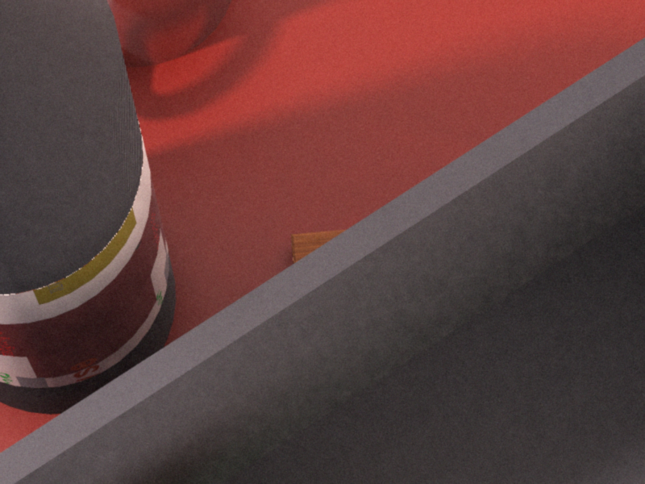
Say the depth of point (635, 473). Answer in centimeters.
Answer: From the lens, point (635, 473) is about 85.4 cm away.
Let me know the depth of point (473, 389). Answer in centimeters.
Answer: Point (473, 389) has a depth from the camera of 86.3 cm.
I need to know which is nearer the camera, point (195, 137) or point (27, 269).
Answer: Of point (27, 269) and point (195, 137), the one nearer the lens is point (27, 269).
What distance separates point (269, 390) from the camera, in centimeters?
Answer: Looking through the camera, point (269, 390) is about 77.6 cm away.
